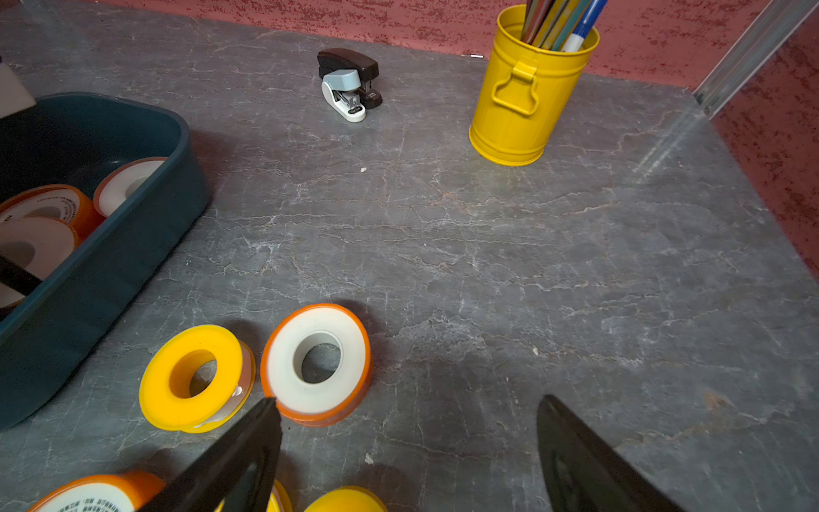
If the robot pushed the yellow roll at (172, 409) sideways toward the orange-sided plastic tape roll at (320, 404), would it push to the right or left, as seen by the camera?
Right.
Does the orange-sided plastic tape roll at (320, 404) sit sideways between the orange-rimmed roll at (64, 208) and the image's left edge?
No.
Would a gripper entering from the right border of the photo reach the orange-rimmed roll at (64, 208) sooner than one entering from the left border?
No.
